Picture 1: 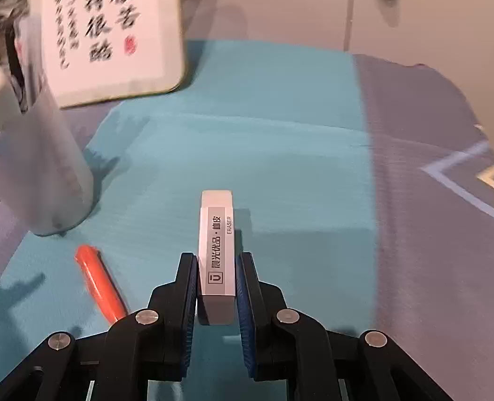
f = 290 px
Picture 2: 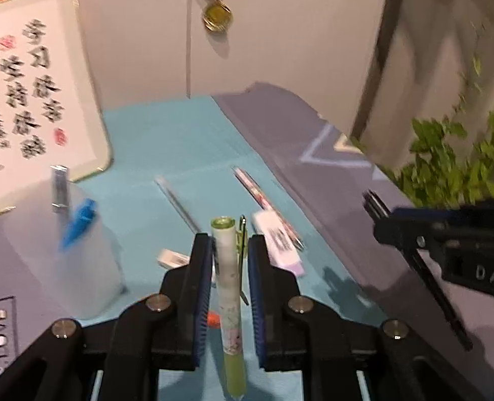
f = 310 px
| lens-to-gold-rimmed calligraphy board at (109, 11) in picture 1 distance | 236 mm. |
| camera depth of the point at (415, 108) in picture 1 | 265 mm. |
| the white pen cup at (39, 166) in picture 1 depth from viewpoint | 141 mm. |
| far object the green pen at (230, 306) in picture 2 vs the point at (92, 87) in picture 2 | The point at (92, 87) in picture 2. |
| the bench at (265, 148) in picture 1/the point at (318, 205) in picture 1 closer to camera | The point at (318, 205) in picture 1. |
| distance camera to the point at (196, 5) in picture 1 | 499 mm. |
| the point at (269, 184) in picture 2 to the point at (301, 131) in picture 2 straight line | 140 mm. |
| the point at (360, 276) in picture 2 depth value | 287 mm. |
